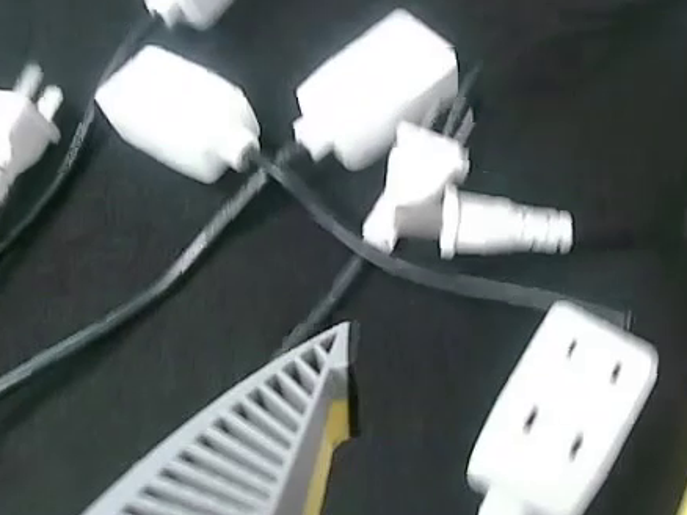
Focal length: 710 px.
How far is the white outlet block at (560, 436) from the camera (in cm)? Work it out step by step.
Actual size ≈ 2.9 cm
Edges: (495, 402), (610, 462)
Apparent size = sqrt((610 - 495)^2 + (462 - 402)^2) = 130 px
Depth = focal length * actual size / apparent size = 710 * 2.9 / 130 = 15.8 cm
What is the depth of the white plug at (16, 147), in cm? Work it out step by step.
Actual size ≈ 4.9 cm
Edges: (7, 195), (34, 64)
Apparent size = sqrt((34 - 7)^2 + (195 - 64)^2) = 134 px
Depth = focal length * actual size / apparent size = 710 * 4.9 / 134 = 26.0 cm
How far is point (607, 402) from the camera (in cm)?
17.3
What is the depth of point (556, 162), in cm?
23.4
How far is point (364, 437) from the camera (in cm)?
19.5
